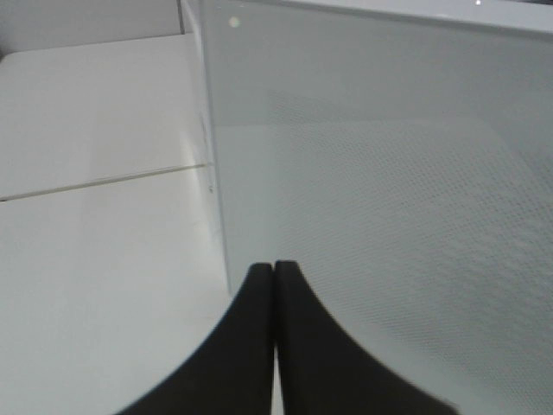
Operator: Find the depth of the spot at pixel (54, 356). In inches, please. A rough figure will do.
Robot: Somewhere near 14 in.
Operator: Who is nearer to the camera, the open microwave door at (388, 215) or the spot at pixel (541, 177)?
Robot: Should be the spot at pixel (541, 177).
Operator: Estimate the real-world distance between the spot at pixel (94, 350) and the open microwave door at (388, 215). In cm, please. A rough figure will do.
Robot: approx 27 cm
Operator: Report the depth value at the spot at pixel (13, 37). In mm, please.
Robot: Maybe 812 mm.
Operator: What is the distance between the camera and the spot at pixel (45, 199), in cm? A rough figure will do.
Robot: About 54 cm.
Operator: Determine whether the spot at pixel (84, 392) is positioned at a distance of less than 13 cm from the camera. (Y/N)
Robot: N
